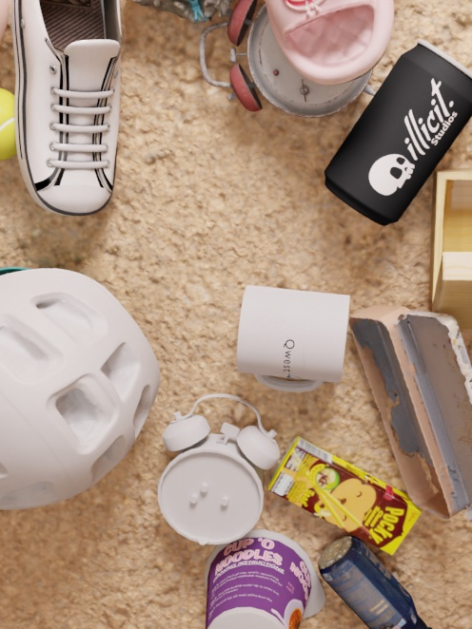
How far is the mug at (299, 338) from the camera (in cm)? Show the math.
Opposite edges: (237, 338), (346, 338)
Physical size ≈ 10.5 cm
Apparent size = 346 − 237 = 109 px
Focal length ≈ 870 px
Distance = focal length × physical size / apparent size = 870 × 10.5 / 109 = 83.8 cm
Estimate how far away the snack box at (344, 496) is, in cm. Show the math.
Opposite edges: (280, 461), (410, 529)
Physical size ≈ 15.1 cm
Apparent size = √((410 − 280)² + (529 − 461)²) = 147 px
Distance = focal length × physical size / apparent size = 870 × 15.1 / 147 = 89.4 cm
